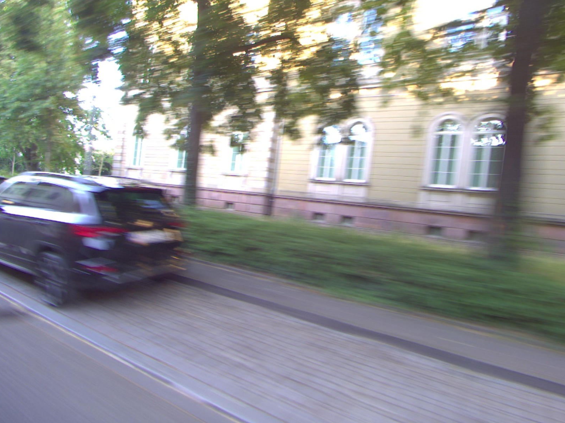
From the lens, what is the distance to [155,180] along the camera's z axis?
2668cm

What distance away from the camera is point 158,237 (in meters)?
4.82

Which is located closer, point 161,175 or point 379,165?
point 379,165

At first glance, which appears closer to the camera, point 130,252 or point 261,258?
point 130,252

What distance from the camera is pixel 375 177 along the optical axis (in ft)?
59.9

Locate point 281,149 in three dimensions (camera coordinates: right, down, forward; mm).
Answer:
(-49, -3634, 21501)

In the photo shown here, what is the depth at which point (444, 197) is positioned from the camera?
16.4 metres

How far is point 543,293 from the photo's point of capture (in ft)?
13.5

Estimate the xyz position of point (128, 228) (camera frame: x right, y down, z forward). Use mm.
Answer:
(-1979, 219, 4560)

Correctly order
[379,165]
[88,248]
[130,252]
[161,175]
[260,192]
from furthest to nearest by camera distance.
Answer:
[161,175], [260,192], [379,165], [130,252], [88,248]

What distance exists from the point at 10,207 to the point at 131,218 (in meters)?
2.10

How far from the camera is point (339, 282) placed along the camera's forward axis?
541 centimetres

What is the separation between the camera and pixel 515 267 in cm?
454

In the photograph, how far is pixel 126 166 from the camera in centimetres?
2867

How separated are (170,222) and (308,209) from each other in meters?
15.5

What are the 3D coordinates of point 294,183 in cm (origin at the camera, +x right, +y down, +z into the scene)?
(73, -163, 2087)

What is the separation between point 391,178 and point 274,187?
7.19 metres

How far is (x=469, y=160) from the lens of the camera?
52.2ft

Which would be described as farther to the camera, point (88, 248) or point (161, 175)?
point (161, 175)

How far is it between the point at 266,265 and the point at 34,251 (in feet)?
11.3

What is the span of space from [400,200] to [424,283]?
44.0ft

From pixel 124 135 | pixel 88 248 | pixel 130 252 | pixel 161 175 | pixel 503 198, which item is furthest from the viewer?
pixel 124 135

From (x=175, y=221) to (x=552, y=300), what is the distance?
4.90 meters
